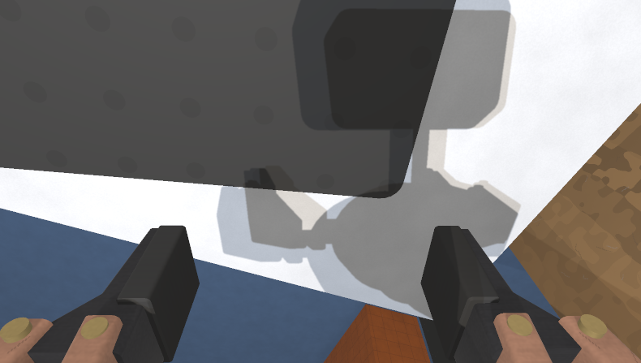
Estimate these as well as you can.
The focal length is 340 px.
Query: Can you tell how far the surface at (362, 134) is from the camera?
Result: 0.168 m
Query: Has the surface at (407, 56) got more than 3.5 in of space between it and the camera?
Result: yep
